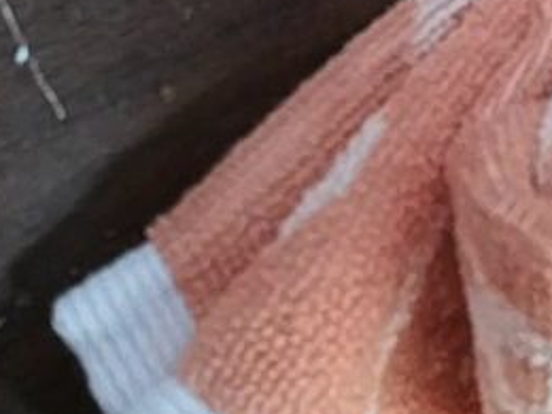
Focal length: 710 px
The distance from the camera to the point at (217, 359) is 63 mm.
From where the picture was taken, the point at (230, 408) is about 61 mm away.
From the viewpoint of this photo, the point at (514, 98) is 68 mm away.
The camera is separated from the point at (306, 323) by 63 mm.
The point at (143, 56) has a depth from the camera of 79 mm.
